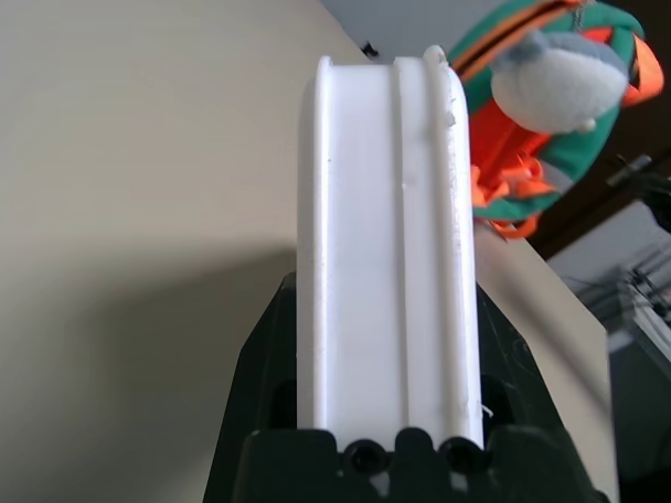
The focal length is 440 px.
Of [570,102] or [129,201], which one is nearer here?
[129,201]

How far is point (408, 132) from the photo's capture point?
81mm

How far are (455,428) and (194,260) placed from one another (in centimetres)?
15.7

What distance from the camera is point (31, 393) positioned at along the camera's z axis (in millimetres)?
124

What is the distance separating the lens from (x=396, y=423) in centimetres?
7.1

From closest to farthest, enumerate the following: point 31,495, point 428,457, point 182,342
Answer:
point 428,457, point 31,495, point 182,342

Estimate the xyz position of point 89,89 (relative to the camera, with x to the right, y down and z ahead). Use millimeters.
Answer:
(-125, -83, 224)

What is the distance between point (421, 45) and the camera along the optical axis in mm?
2300

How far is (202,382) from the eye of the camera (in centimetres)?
16.4

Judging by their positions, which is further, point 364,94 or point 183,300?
point 183,300

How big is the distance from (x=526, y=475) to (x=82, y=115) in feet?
0.757

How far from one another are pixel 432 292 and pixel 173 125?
22.7 centimetres

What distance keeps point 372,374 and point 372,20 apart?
2617mm

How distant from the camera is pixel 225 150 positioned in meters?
0.280

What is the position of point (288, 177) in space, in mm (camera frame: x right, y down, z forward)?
(-34, -54, 320)

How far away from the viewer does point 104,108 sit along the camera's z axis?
8.77 inches

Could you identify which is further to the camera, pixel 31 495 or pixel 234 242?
pixel 234 242

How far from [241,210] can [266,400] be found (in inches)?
7.33

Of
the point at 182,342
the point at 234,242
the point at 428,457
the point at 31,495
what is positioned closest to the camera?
the point at 428,457

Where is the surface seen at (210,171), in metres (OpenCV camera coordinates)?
(-0.072, -0.046, 0.252)

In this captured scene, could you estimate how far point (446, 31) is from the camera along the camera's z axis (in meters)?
2.226

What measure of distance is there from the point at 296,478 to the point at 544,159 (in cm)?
38.6

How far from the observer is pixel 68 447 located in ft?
0.400
